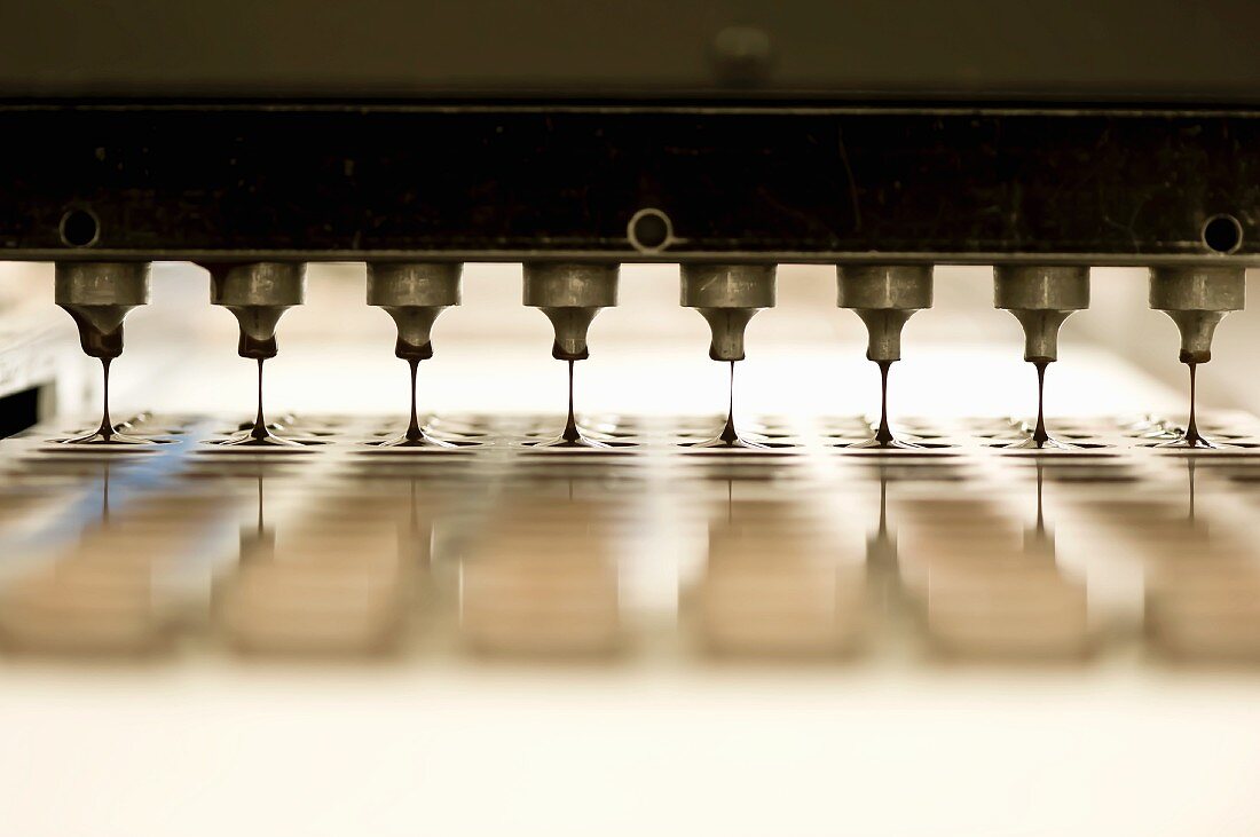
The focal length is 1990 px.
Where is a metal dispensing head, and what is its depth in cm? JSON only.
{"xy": [883, 301], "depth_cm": 41.2}
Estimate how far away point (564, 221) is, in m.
0.40
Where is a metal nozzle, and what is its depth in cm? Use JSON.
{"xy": [1041, 302], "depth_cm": 41.4}
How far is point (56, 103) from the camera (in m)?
0.40
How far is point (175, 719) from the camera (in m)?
0.30
